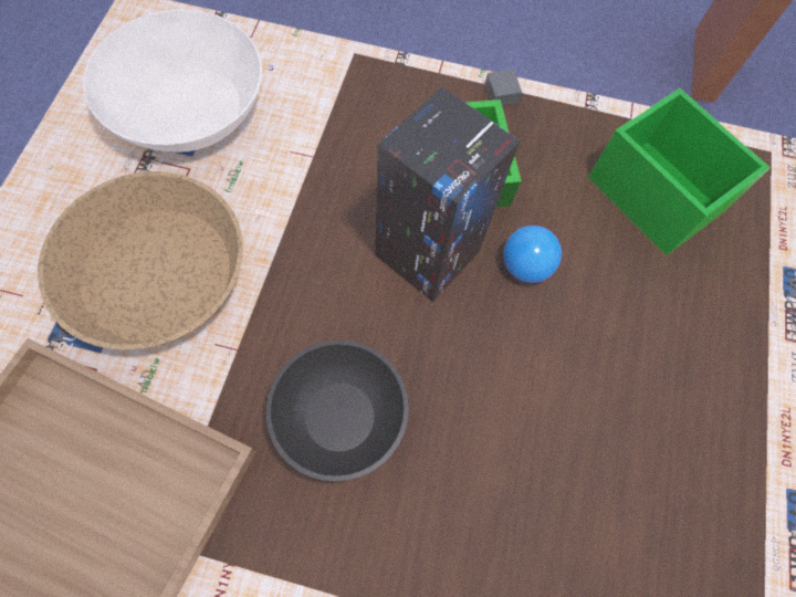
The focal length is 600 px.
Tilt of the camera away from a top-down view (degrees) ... 23°
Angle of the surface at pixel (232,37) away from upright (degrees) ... 24°
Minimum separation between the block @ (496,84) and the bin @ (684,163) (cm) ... 9 cm
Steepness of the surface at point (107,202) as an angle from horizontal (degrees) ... 67°
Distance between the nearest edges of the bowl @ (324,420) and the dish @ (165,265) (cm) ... 6 cm
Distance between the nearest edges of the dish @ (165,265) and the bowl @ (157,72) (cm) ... 2 cm
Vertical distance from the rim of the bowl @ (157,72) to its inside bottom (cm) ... 4 cm
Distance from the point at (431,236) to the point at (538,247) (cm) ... 10 cm
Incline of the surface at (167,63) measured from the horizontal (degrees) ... 51°
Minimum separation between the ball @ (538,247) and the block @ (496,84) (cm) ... 14 cm
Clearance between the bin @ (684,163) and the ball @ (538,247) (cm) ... 8 cm
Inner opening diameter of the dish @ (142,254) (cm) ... 14 cm
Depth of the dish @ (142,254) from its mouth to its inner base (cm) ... 3 cm
